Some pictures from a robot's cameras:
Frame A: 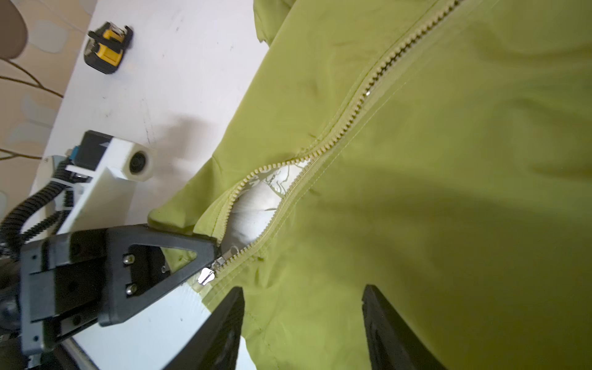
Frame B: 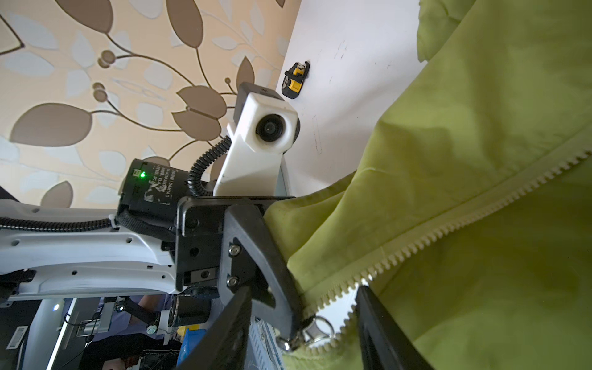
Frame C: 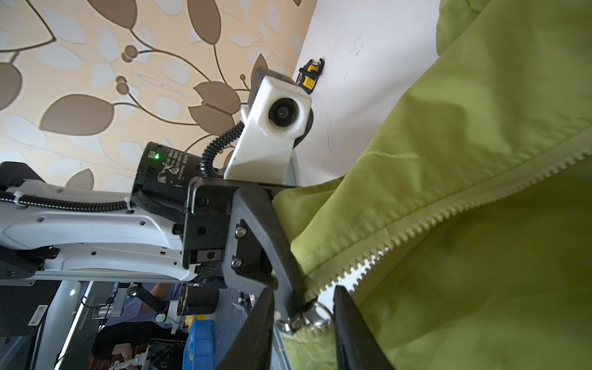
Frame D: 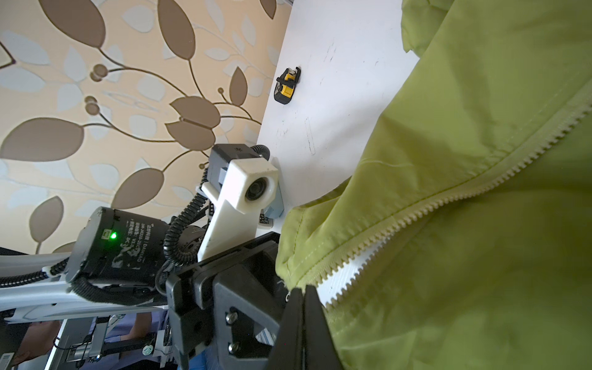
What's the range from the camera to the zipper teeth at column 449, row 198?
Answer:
Around 13.6 cm
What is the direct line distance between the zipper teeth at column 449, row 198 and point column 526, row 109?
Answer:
Around 7.4 cm
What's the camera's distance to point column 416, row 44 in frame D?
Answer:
Around 19.1 cm
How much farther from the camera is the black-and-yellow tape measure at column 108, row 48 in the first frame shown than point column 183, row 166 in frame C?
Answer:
14.2 cm
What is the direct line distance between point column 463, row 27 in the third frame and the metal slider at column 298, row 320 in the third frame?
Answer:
Around 24.6 cm
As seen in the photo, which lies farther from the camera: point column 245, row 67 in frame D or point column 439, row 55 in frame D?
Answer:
Point column 245, row 67 in frame D
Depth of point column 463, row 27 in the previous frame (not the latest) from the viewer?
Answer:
Around 17.8 cm
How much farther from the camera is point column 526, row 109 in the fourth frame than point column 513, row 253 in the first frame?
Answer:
2.9 cm
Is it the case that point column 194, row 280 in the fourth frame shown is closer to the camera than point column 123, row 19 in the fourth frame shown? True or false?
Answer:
True
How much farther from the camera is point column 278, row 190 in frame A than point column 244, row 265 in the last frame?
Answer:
3.7 cm
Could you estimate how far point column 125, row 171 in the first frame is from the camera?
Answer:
Around 17.5 cm
